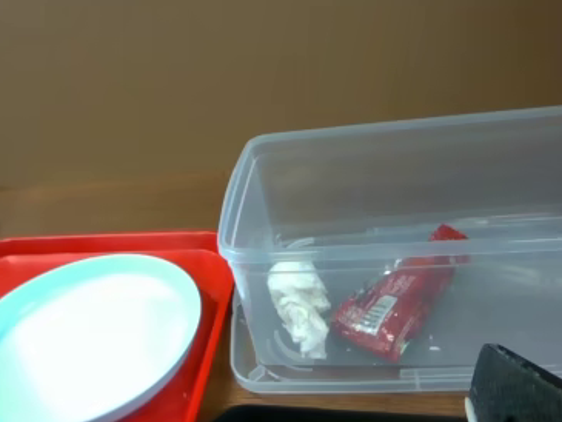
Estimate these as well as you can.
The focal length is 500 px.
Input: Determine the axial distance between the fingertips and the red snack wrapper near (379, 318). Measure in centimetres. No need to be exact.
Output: That'd be 16 cm.
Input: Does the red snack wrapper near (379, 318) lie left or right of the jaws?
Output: Right, no doubt.
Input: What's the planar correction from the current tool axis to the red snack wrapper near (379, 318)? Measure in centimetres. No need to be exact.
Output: It's 8 cm right and 12 cm down in the gripper's frame.
